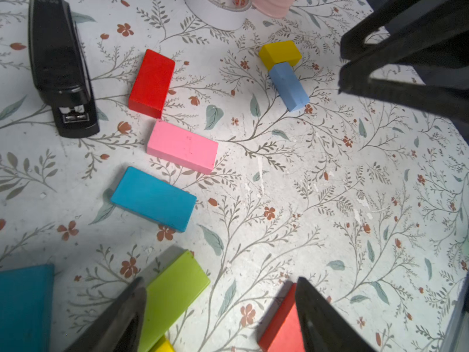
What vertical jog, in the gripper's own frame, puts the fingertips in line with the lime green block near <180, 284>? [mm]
42 down
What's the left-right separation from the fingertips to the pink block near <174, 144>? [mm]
40 left
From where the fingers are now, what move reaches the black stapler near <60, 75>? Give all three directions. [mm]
101 left, then 85 up, then 77 forward
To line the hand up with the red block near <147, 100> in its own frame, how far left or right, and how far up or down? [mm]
65 left, then 64 up
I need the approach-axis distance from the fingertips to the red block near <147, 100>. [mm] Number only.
124
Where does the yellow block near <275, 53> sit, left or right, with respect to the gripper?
right
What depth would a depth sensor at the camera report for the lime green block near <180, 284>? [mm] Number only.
143
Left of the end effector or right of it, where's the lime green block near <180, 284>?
left
